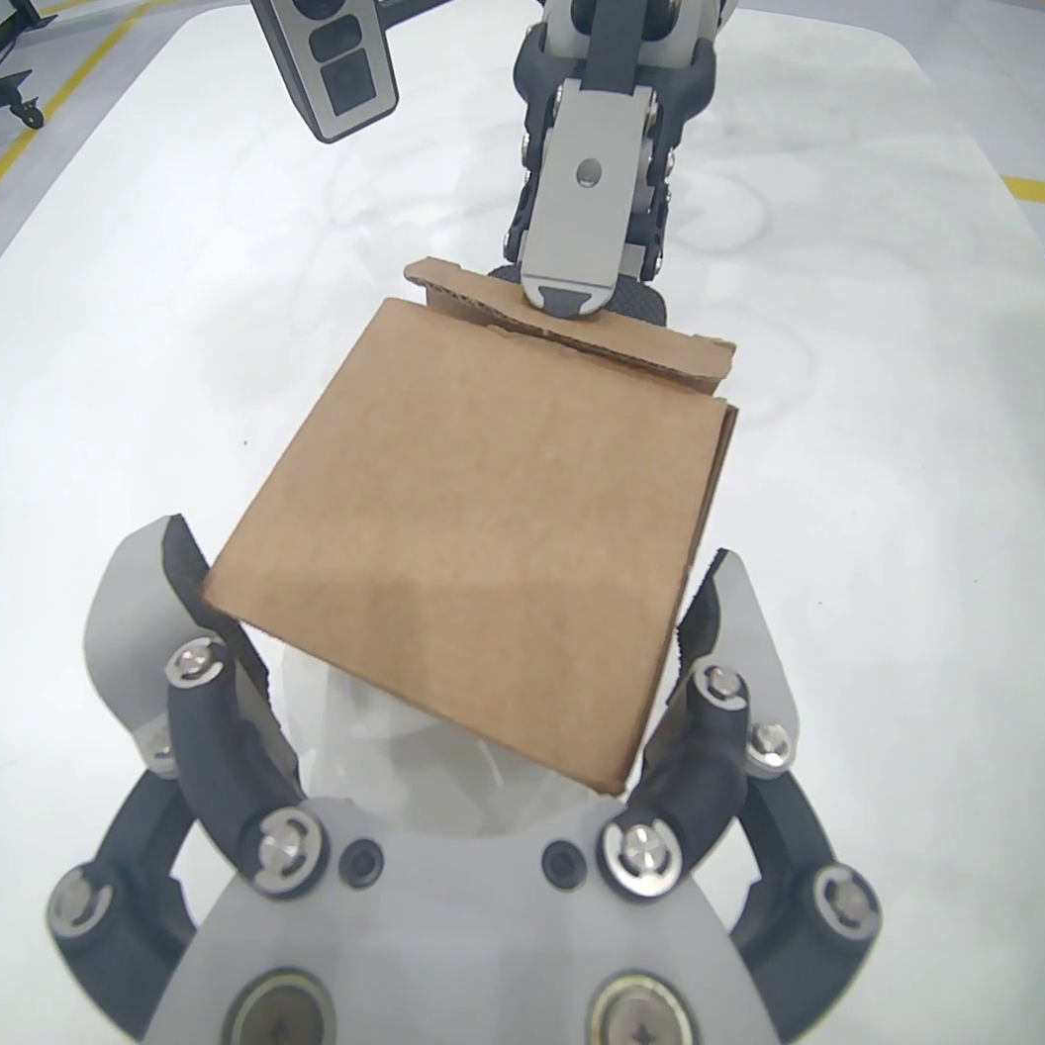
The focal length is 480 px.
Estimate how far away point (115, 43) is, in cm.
181.9
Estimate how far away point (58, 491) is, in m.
0.191
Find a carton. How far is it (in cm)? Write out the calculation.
Position in the image: (480, 535)
Endpoints: (317, 402), (688, 578)
Size in the image = √((688 - 317)² + (578 - 402)²) = 411 px
True size ≈ 8.8 cm
Distance from the camera = focal length × true size / size in the image = 480 × 8.8 / 411 = 10.3 cm
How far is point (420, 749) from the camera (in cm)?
15.0
